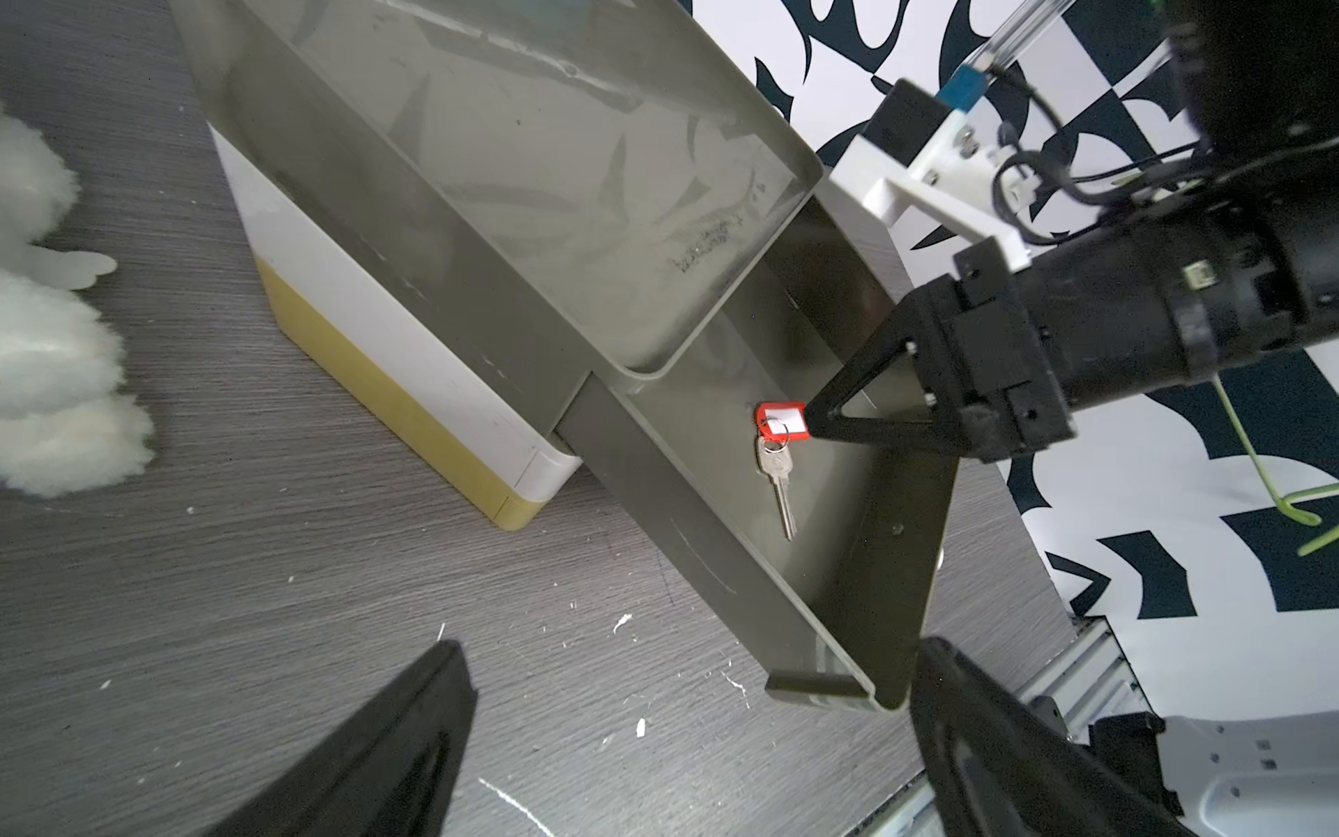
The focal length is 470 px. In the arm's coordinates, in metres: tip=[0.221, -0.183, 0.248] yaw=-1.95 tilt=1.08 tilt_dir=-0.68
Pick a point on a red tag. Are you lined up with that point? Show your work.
Red tag: at (778, 416)
Going straight down, the gripper lands at: (488, 688)
Offset right in the image ≈ 0.103 m
Offset up in the image ≈ 0.122 m
Image right, in the arm's axes = (cos(yaw), sin(yaw)) = (cos(-1.95), sin(-1.95)) = (-0.370, -0.929)
Image up, in the arm's axes = (-sin(yaw), cos(yaw)) = (0.929, -0.370)
Move = offset right · image right + offset up · image up = 0.103 · (-0.370, -0.929) + 0.122 · (0.929, -0.370) = (0.075, -0.141) m
Goal = tip + move = (0.221, -0.183) + (0.075, -0.141) = (0.296, -0.324) m
Length of the move = √(0.075² + (-0.141)²) = 0.160 m
Lined up (within 0.02 m)? 0.160 ≥ 0.02, so no
